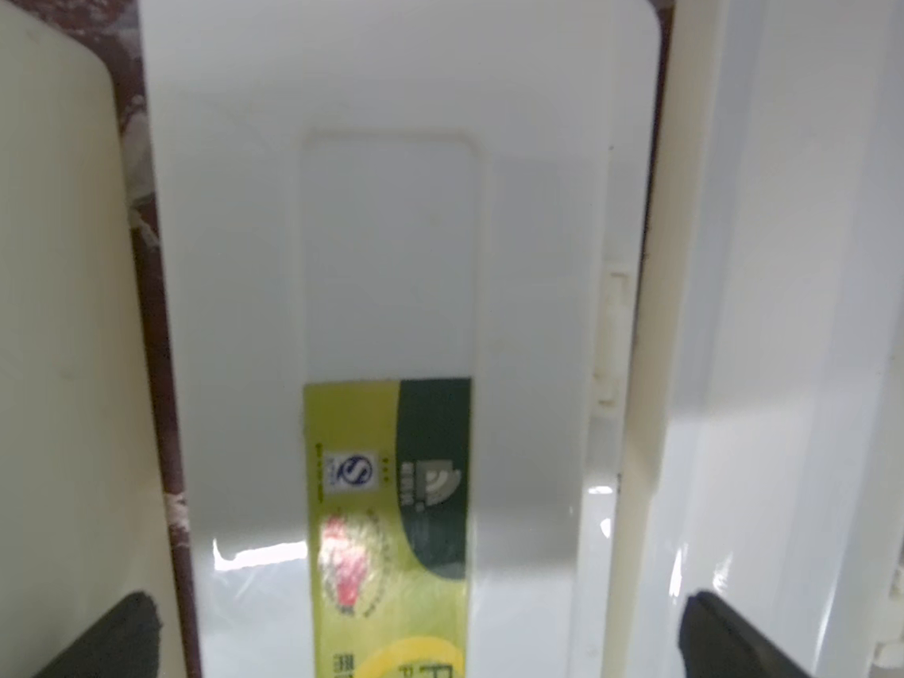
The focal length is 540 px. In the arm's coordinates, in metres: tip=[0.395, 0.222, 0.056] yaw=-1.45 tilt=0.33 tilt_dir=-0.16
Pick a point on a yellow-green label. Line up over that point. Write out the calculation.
Yellow-green label: pixel (390, 433)
Spot straight below the gripper: (416, 588)
Offset right in the picture ≈ -0.005 m
Offset up in the picture ≈ 0.031 m
Picture right, in the arm's axes = (cos(yaw), sin(yaw)) = (cos(-1.45), sin(-1.45)) = (0.121, -0.993)
Picture up, in the arm's axes = (-sin(yaw), cos(yaw)) = (0.993, 0.121)
Move = offset right · picture right + offset up · picture up = -0.005 · (0.121, -0.993) + 0.031 · (0.993, 0.121) = (0.030, 0.009) m
Target = tip + move = (0.395, 0.222) + (0.030, 0.009) = (0.425, 0.231) m
Length of the move = √(0.030² + 0.009²) = 0.031 m
Lined up already (within 0.02 m)? 0.031 ≥ 0.02, so no
